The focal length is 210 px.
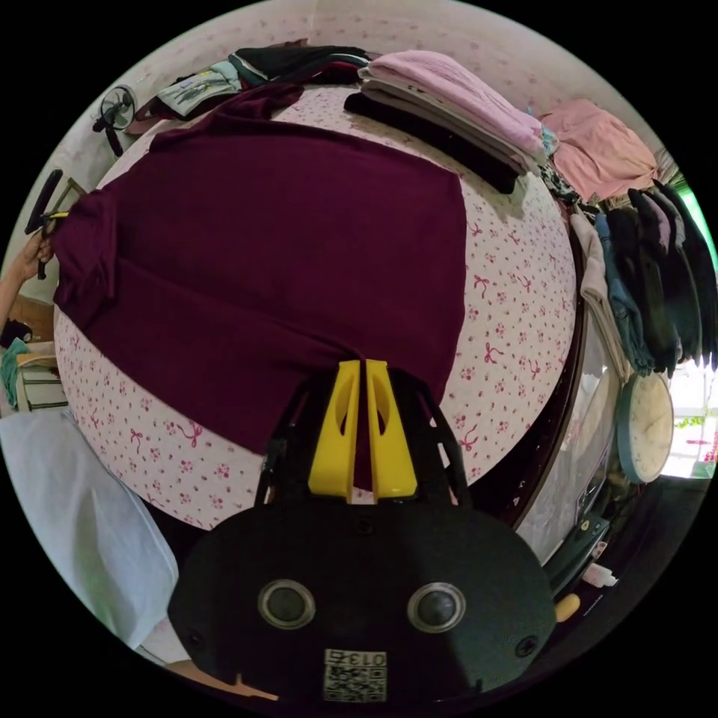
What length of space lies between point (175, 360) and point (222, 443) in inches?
4.12

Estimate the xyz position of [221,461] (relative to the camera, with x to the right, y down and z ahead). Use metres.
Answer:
(-0.158, 0.110, 0.190)

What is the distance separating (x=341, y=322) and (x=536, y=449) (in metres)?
0.391

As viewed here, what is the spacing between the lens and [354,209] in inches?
8.67

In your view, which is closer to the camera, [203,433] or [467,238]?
[203,433]

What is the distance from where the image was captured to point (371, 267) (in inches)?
8.61

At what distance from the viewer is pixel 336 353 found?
0.201 m

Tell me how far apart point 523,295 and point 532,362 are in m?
0.106

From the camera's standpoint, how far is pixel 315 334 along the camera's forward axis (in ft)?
0.658

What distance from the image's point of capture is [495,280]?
0.837 feet

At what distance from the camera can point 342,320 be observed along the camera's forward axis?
20.9 centimetres

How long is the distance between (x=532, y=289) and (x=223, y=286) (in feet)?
1.462

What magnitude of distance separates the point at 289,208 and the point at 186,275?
5.78 inches

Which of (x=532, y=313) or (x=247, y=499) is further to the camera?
(x=532, y=313)

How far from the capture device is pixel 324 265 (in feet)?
0.691

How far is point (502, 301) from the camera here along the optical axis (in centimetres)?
25.5

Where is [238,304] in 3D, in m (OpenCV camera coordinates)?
(-0.126, -0.061, 0.190)

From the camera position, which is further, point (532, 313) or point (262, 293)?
point (532, 313)

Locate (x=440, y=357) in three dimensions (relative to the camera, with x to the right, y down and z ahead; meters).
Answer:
(0.090, -0.008, 0.224)

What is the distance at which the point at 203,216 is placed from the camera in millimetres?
188

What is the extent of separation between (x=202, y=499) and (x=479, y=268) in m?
0.477
